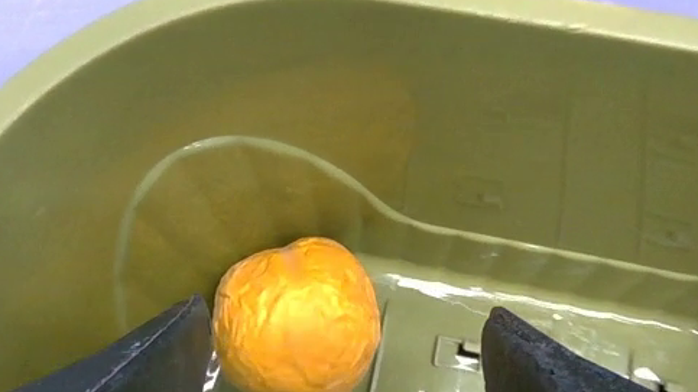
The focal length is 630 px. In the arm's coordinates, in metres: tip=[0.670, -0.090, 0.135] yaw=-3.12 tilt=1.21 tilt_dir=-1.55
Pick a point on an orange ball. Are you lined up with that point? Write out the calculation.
Orange ball: pixel (298, 320)
Spot straight below the gripper: (344, 353)
Offset right in the image ≈ -0.014 m
Offset up in the image ≈ 0.008 m
Image right, in the arm's axes = (cos(yaw), sin(yaw)) = (cos(-3.12), sin(-3.12)) = (-1.000, -0.022)
Image up, in the arm's axes = (-sin(yaw), cos(yaw)) = (0.022, -1.000)
Move = offset right × image right + offset up × image up = -0.014 × (-1.000, -0.022) + 0.008 × (0.022, -1.000) = (0.014, -0.008) m
New position = tip + move = (0.670, -0.090) + (0.014, -0.008) = (0.684, -0.098) m
Length of the move = √(0.014² + (-0.008)²) = 0.016 m
Lined up (within 0.02 m)? 0.016 < 0.02, so yes
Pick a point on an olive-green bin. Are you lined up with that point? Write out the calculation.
Olive-green bin: pixel (558, 109)
Spot straight below the gripper: (344, 353)
Offset right in the image ≈ 0.049 m
Offset up in the image ≈ 0.044 m
Image right, in the arm's axes = (cos(yaw), sin(yaw)) = (cos(-3.12), sin(-3.12)) = (-1.000, -0.022)
Image up, in the arm's axes = (-sin(yaw), cos(yaw)) = (0.022, -1.000)
Move = offset right × image right + offset up × image up = 0.049 × (-1.000, -0.022) + 0.044 × (0.022, -1.000) = (-0.048, -0.045) m
New position = tip + move = (0.670, -0.090) + (-0.048, -0.045) = (0.622, -0.135) m
Length of the move = √((-0.048)² + (-0.045)²) = 0.066 m
Lined up (within 0.02 m)? 0.066 ≥ 0.02, so no
